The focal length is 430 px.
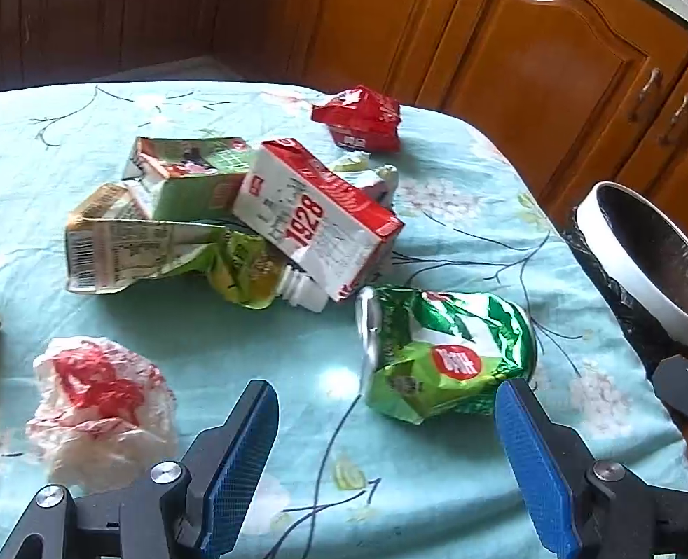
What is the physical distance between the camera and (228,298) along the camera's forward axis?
22.1cm

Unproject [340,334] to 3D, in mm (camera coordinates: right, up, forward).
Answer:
(-2, -31, 247)

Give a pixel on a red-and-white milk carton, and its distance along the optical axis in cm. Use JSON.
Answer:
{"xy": [314, 216], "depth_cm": 23.2}

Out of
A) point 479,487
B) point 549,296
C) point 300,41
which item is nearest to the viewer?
point 479,487

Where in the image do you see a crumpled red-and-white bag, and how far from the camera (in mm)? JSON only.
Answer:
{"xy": [99, 413], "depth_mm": 134}

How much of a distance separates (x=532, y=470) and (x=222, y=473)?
0.07 metres

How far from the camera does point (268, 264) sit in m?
0.24

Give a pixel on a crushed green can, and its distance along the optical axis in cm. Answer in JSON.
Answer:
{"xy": [443, 349], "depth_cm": 19.7}

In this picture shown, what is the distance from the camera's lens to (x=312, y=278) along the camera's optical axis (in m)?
0.24

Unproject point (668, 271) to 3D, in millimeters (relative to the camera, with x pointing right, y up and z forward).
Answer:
(388, 9, 429)

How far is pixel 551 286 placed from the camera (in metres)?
0.33

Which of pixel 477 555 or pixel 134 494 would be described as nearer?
pixel 134 494

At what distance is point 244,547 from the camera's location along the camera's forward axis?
156 millimetres

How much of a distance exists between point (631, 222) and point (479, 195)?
0.23 meters

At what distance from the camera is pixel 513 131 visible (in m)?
0.80

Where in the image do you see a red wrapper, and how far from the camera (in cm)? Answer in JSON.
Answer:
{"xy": [357, 118], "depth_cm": 35.4}

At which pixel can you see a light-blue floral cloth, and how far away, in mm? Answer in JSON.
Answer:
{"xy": [255, 343], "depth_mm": 231}

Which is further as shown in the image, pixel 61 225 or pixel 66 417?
pixel 61 225

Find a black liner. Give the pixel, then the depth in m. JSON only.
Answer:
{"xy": [653, 258], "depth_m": 0.444}

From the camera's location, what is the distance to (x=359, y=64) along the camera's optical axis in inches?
39.23

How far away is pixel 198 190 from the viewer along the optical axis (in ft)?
0.79

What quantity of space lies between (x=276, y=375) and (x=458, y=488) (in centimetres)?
10.8

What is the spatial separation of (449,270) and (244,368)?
164 millimetres
